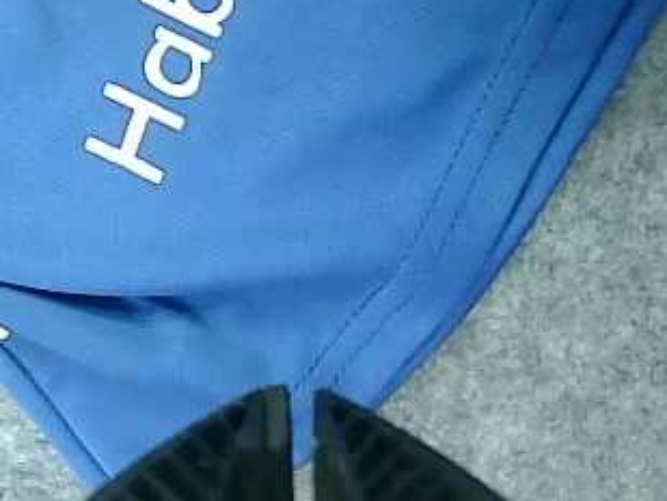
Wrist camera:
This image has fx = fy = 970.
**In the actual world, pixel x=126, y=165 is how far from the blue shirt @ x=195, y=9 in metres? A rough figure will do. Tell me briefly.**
Around 0.04 m, point to point.

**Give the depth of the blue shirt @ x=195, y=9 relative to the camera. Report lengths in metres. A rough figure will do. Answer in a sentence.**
The blue shirt @ x=195, y=9 sits about 0.21 m away.

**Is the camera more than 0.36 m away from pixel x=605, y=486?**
Nope

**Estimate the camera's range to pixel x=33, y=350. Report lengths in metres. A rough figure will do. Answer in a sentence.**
The depth is 0.23 m.

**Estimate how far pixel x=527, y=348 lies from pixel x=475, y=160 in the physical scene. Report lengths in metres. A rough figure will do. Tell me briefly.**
Roughly 0.05 m.

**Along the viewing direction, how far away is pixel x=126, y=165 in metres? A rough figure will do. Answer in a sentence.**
That's 0.22 m.

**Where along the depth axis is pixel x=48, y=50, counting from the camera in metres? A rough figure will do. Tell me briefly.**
0.22 m or so.

